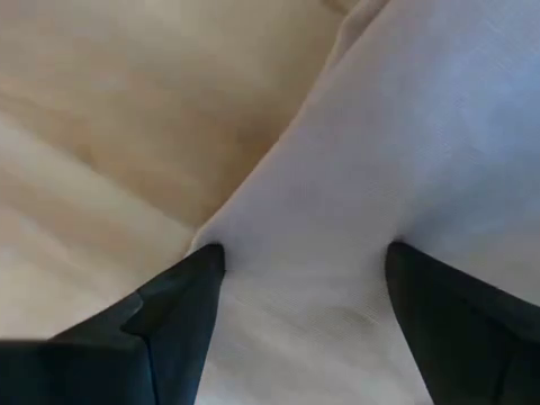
Which is the more distant of the spot at (234, 333) and the spot at (155, 73)?
(A) the spot at (155, 73)
(B) the spot at (234, 333)
B
Is the spot at (68, 35) more in the foreground than the spot at (467, 223)?
(A) No
(B) Yes
B
What's the distance from my viewpoint to the spot at (353, 245)?
(A) 6.2 cm
(B) 10.6 cm
(C) 3.6 cm
B
The spot at (93, 161) is how far from the camera?
(A) 9.2 cm
(B) 4.9 cm
(C) 2.6 cm
A
What is the true 3D distance from the spot at (196, 235) to the spot at (234, 333)?
(A) 0.6 cm
(B) 1.1 cm
(C) 2.0 cm
(D) 3.5 cm
D
How far from the camera would you say the spot at (196, 235) is?
(A) 10.2 cm
(B) 20.9 cm
A
